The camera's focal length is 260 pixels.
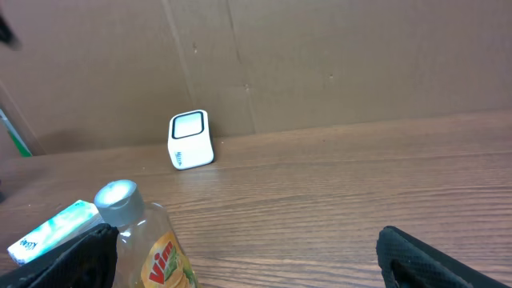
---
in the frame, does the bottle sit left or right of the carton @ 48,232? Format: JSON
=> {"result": "right"}
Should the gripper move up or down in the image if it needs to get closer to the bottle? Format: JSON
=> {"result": "down"}
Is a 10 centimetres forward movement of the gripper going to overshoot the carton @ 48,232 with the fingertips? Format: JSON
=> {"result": false}
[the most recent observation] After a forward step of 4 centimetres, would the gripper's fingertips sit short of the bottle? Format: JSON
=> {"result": true}
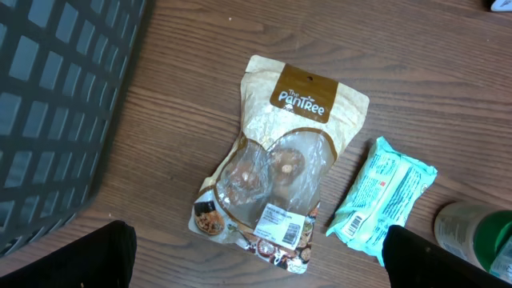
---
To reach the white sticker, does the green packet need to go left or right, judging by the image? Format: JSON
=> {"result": "left"}
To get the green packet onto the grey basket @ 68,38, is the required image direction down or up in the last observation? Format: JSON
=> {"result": "up"}
